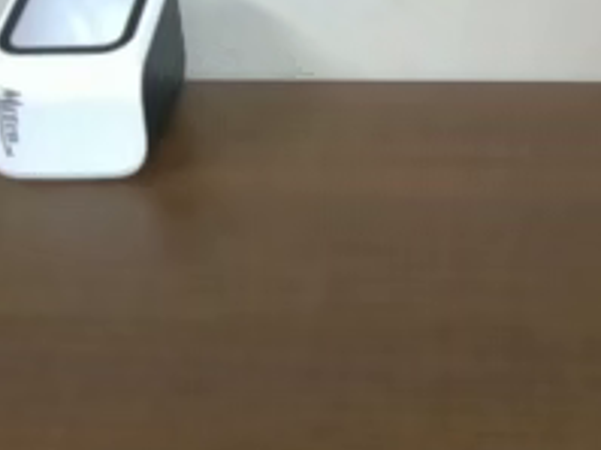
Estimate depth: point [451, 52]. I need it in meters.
0.615
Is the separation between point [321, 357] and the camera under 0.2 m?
No
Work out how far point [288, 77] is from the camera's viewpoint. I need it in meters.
0.649
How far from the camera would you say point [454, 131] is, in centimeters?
56.2
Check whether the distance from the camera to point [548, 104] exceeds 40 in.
No
